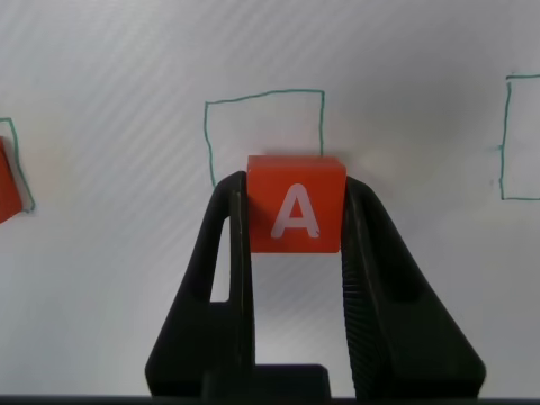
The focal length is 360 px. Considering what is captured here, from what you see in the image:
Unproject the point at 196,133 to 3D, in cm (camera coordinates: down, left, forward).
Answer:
(-2.5, 2.7, 13.0)

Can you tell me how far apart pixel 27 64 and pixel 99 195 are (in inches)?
1.97

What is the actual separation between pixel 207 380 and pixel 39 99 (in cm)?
11.4

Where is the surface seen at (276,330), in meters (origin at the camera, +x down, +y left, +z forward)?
(0.057, -0.003, 0.163)

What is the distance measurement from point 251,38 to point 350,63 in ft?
0.113

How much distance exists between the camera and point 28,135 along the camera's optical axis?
0.419 feet

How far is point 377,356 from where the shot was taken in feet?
0.240

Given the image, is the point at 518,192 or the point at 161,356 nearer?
the point at 161,356

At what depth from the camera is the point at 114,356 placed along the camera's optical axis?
16.5 centimetres

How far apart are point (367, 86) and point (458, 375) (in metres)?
0.094

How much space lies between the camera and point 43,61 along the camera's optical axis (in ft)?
0.391

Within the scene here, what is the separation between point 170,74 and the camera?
0.402 ft

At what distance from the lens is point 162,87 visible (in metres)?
0.124

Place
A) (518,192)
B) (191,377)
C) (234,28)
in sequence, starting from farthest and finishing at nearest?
1. (518,192)
2. (234,28)
3. (191,377)

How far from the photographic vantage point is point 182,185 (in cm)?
13.7

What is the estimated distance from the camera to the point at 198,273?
0.086 m

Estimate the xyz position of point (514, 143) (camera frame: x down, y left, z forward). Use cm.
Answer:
(-2.2, -9.1, 13.6)

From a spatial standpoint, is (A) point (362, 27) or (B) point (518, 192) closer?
(A) point (362, 27)

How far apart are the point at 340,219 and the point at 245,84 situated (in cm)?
5.6

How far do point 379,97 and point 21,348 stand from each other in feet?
0.613

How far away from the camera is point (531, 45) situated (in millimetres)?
124

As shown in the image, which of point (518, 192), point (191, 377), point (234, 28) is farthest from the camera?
point (518, 192)

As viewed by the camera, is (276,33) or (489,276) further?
(489,276)
